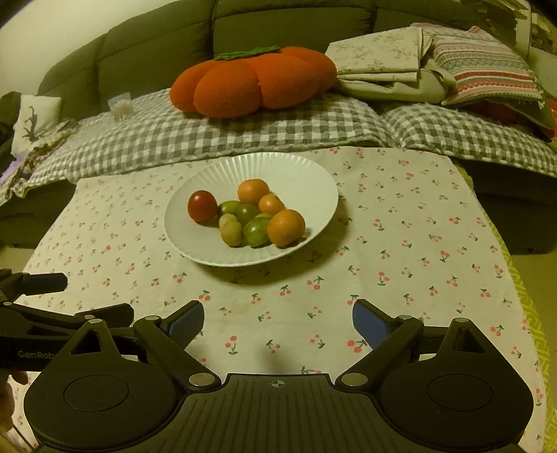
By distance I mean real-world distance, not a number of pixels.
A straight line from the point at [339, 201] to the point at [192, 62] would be 84.3 cm long.
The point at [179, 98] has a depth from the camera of 43.4 cm.
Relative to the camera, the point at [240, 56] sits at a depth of 42.5 cm.
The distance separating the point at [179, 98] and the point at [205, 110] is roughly 8.1 cm.
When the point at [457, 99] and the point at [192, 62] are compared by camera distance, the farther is the point at [192, 62].
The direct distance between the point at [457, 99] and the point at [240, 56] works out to 48.2 cm.
